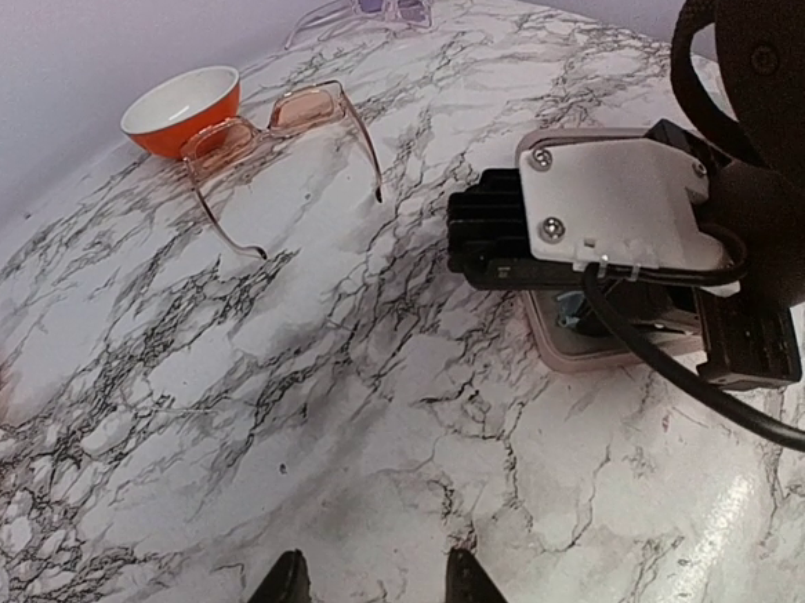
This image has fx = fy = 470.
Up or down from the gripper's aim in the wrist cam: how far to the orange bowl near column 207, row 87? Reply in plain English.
Around 5.4 inches up, I think.

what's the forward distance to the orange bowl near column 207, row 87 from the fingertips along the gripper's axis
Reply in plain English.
The orange bowl near column 207, row 87 is 15.6 inches ahead.

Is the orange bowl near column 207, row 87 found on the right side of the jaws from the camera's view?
no

